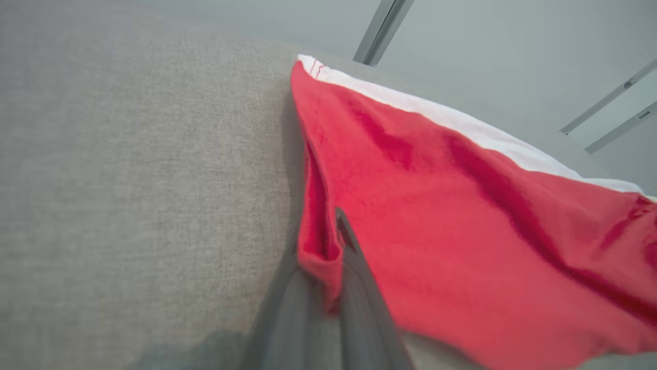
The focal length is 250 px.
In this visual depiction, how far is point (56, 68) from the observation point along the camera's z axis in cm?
10.5

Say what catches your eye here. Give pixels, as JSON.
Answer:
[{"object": "garment", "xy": [461, 225]}]
